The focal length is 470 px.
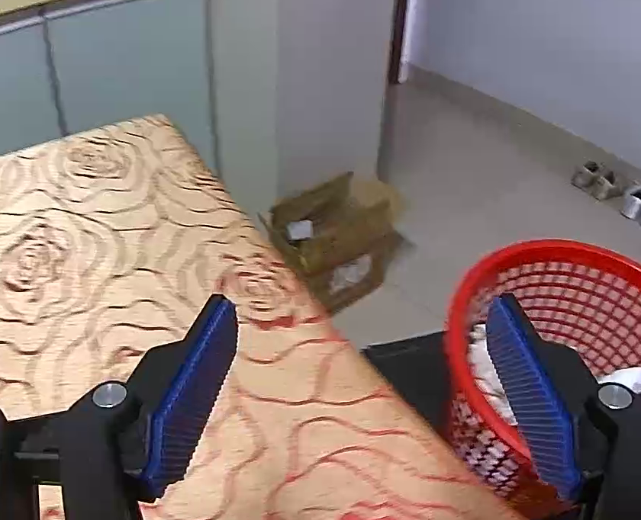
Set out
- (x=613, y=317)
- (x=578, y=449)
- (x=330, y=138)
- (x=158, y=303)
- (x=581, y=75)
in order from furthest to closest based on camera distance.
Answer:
(x=581, y=75) → (x=330, y=138) → (x=613, y=317) → (x=158, y=303) → (x=578, y=449)

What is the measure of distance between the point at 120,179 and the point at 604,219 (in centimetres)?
160.9

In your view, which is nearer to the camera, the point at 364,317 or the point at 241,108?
the point at 241,108

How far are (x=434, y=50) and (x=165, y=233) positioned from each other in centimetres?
221.0

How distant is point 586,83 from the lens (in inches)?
63.53

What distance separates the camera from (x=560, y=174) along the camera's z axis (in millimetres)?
1680

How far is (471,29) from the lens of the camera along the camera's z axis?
1.930m

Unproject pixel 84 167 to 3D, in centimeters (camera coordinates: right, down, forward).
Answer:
(-21.8, -7.7, 38.7)

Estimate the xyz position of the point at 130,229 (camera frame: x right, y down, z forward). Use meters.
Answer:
(-0.140, -0.019, 0.327)

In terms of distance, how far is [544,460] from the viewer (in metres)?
0.076

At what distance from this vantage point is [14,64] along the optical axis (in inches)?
28.64

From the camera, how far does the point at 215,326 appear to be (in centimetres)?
10.7

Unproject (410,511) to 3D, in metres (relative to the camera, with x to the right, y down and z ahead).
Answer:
(0.037, 0.115, 0.189)

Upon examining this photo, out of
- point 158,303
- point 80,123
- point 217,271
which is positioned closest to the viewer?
point 158,303

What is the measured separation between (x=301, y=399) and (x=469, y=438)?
0.355 ft

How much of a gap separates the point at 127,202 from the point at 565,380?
1.122ft

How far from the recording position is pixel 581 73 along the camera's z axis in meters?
1.610

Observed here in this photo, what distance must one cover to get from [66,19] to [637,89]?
1.901m

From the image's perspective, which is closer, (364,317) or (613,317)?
(613,317)

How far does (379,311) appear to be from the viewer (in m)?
1.175

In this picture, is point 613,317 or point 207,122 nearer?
point 613,317

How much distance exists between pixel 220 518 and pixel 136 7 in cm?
96.7

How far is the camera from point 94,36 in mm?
809
